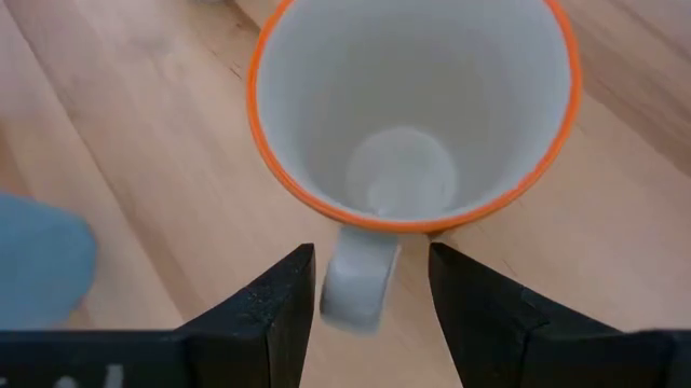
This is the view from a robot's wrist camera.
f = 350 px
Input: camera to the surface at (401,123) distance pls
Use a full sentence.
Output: Along the camera's viewing axis, the surface at (401,123) is 13.7 centimetres out.
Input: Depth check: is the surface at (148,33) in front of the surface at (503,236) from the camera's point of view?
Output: no
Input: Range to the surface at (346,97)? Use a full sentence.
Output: The surface at (346,97) has a depth from the camera of 12.2 centimetres.
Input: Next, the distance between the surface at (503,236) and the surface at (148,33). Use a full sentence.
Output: Taking depth into account, the surface at (503,236) and the surface at (148,33) are 26.5 centimetres apart.
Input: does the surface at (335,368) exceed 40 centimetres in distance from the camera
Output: no
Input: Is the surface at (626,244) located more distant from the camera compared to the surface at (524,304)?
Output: yes
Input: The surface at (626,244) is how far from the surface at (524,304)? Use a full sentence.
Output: The direct distance between the surface at (524,304) and the surface at (626,244) works out to 14.4 centimetres.
